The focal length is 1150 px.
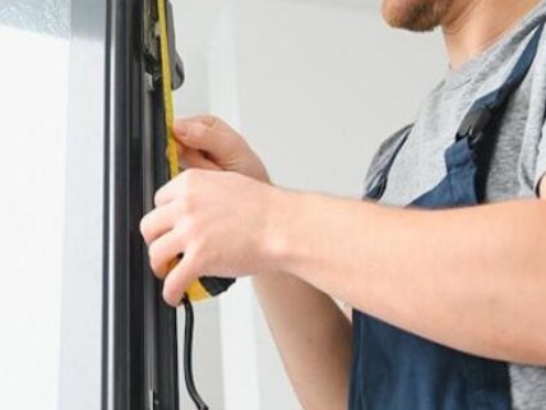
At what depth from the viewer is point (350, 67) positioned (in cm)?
277

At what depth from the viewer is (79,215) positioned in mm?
898

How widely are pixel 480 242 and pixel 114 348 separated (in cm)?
26

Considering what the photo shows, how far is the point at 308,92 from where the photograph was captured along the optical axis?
269cm

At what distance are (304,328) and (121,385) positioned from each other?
35 cm

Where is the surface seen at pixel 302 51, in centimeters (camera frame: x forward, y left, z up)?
(275, -7, 36)

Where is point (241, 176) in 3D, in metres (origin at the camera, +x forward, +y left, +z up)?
(0.87, 0.02, 0.02)

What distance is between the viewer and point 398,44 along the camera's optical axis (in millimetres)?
2854

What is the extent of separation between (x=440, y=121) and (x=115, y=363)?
0.42 meters

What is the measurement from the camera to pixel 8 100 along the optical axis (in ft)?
3.44

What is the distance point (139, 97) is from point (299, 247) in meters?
0.21

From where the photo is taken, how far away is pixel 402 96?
2773 millimetres

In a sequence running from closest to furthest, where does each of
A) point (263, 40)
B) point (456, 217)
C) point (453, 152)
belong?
1. point (456, 217)
2. point (453, 152)
3. point (263, 40)

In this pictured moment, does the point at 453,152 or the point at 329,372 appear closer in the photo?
the point at 453,152

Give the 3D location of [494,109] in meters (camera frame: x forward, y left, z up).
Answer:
(0.97, -0.18, 0.08)

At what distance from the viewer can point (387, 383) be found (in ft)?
3.12

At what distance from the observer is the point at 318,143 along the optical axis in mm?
2616

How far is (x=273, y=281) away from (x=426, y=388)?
0.26 m

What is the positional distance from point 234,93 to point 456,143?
67.2 inches

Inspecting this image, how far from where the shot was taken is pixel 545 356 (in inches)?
31.9

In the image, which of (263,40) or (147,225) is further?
(263,40)

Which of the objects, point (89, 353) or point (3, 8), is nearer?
point (89, 353)

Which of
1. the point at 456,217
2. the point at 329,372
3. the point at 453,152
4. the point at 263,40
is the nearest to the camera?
the point at 456,217
